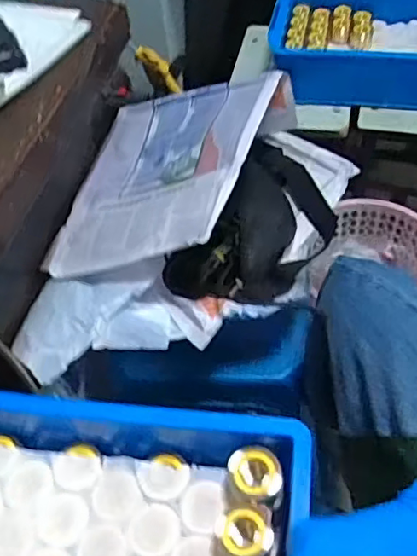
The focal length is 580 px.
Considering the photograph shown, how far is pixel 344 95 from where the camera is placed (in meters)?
1.032

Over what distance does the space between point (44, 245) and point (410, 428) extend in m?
0.480

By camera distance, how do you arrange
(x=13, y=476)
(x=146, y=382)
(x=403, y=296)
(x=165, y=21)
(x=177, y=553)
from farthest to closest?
(x=165, y=21), (x=146, y=382), (x=403, y=296), (x=13, y=476), (x=177, y=553)

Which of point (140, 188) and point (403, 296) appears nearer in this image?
point (403, 296)

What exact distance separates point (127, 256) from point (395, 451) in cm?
34.6

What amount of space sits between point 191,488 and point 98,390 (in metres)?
0.317

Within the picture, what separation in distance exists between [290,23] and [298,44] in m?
0.045

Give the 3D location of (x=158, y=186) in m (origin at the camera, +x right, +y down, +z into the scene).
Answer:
(-0.063, -0.114, 0.727)

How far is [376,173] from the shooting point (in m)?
1.435

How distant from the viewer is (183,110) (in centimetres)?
81.7

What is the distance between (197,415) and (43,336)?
0.291 meters

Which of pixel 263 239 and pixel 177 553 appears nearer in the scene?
pixel 177 553

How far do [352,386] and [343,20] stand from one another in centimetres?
77.3

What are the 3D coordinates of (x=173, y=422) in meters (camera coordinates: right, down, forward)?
(-0.027, 0.113, 0.454)

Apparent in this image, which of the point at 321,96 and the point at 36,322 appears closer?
the point at 36,322

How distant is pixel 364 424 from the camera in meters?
0.561

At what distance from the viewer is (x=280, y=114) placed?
0.823m

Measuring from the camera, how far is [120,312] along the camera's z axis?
67.3 cm

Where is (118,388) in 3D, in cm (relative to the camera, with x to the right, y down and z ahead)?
(-11.7, 14.4, 75.9)

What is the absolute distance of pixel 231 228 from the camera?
2.246 ft

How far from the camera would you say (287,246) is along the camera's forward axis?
2.312 ft

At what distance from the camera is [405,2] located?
1.064 meters

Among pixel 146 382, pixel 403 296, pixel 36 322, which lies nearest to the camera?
pixel 403 296
